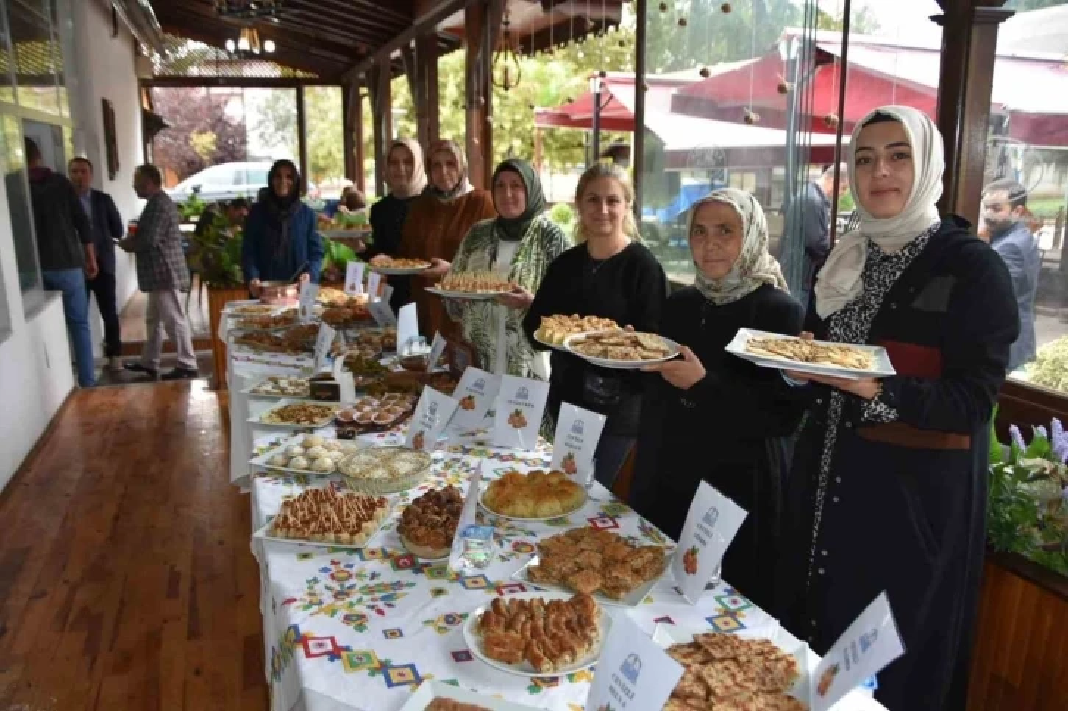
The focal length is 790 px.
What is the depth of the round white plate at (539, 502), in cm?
161.5
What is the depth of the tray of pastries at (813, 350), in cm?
135.2
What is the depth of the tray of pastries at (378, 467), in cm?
178.0
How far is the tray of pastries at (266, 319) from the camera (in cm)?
347.3
